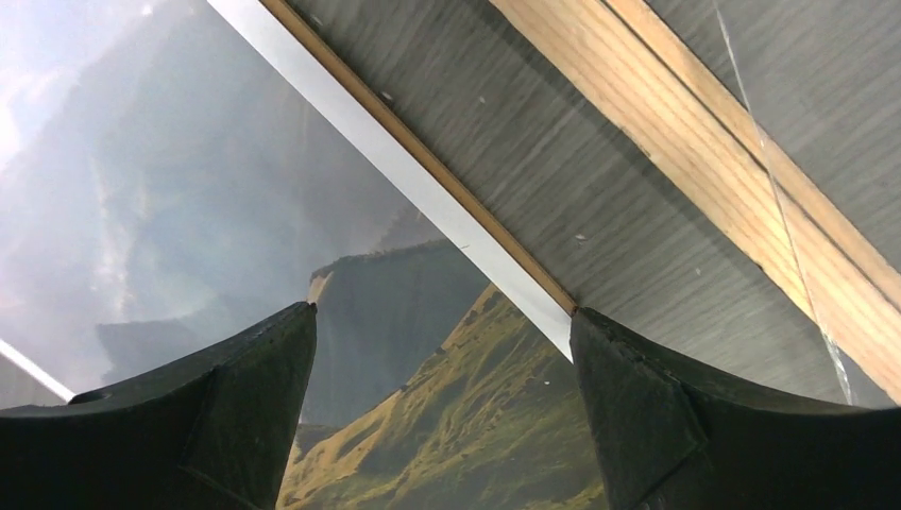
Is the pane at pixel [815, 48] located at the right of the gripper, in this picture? Yes
